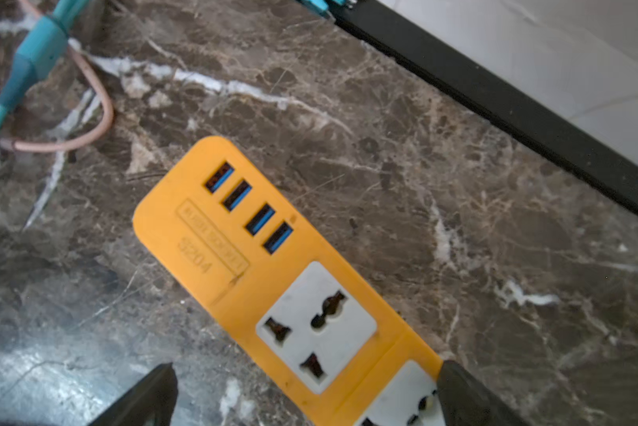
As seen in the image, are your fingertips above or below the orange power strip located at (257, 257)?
below
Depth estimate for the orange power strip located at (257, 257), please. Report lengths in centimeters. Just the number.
10.3
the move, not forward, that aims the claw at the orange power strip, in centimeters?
1.8 left, 3.0 up
